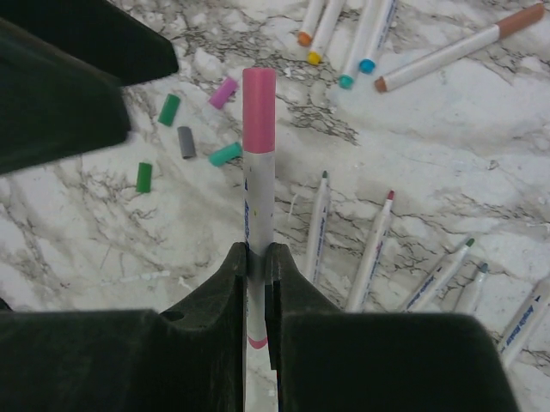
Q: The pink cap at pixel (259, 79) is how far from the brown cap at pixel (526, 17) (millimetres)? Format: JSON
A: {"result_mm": 243}
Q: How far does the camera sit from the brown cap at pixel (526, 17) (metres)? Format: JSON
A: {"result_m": 0.243}
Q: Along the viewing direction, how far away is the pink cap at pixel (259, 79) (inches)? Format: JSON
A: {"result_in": 4.7}
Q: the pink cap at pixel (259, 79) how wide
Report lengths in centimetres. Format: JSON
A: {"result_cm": 1.1}
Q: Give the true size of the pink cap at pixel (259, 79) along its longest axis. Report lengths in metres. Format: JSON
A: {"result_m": 0.030}
